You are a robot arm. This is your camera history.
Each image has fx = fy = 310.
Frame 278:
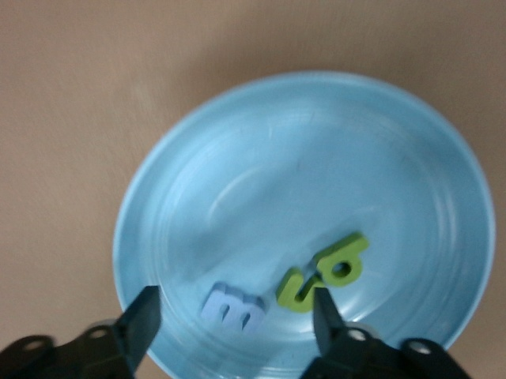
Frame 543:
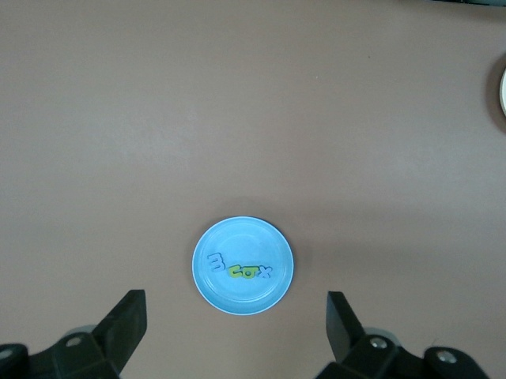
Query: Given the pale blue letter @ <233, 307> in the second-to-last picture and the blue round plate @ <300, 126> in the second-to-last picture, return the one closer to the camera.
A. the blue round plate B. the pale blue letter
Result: A. the blue round plate
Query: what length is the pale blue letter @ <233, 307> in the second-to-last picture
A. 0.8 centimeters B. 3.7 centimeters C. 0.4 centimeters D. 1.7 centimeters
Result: B. 3.7 centimeters
